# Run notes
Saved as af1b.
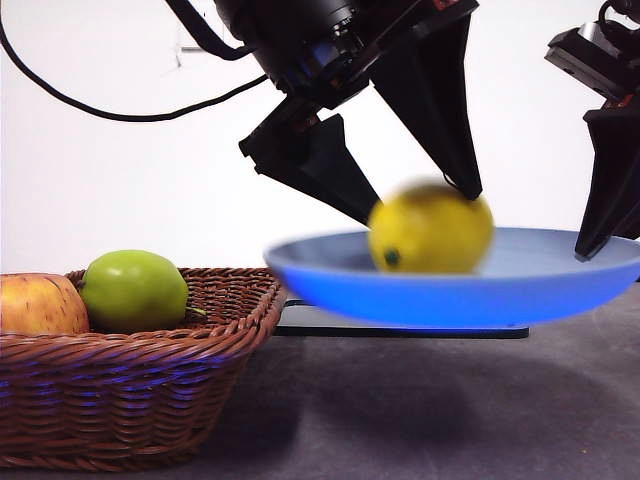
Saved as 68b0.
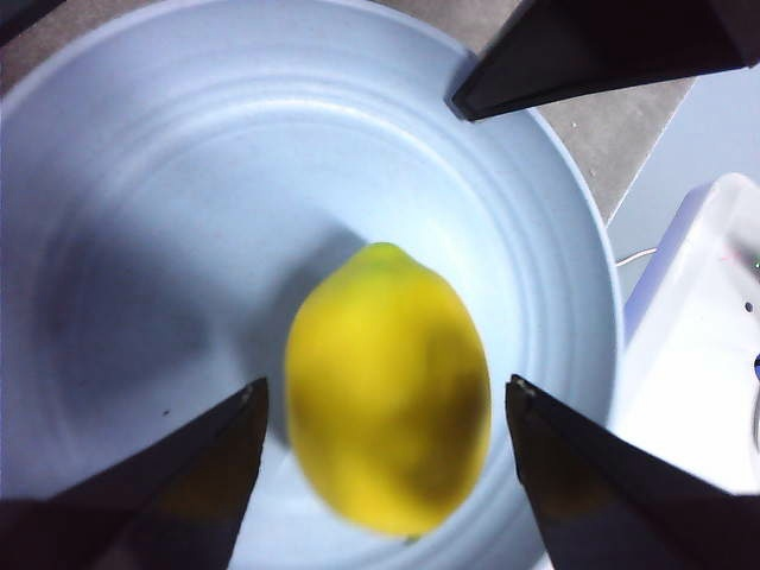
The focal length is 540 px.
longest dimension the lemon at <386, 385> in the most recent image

~3 inches

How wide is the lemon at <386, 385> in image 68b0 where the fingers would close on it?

~2 inches

